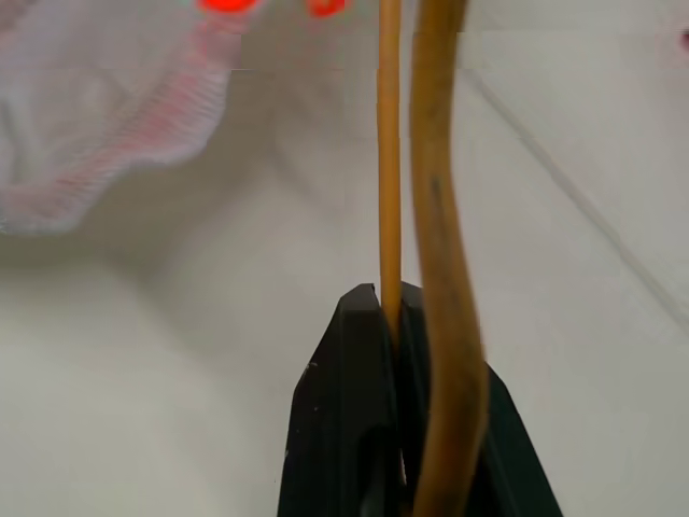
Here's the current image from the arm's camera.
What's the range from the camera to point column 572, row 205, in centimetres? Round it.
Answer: around 23 cm
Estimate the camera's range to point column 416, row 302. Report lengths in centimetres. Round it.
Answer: around 8 cm
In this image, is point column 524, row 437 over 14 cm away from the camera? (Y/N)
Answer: N
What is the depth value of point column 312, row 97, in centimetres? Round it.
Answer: around 19 cm
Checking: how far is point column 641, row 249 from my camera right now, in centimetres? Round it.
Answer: around 23 cm
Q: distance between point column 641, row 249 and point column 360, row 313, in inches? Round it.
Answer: around 9 in
